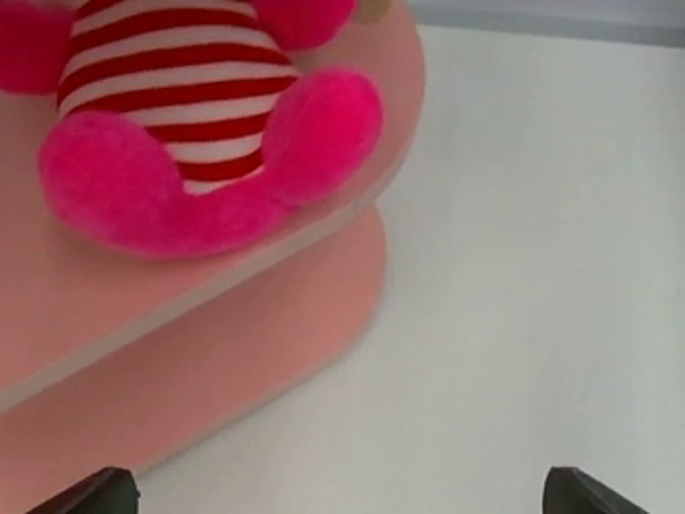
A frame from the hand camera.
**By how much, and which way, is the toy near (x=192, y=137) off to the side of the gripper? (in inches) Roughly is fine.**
Left 2 inches

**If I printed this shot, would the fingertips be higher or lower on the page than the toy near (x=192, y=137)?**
Lower

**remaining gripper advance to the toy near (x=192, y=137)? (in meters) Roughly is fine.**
0.15 meters

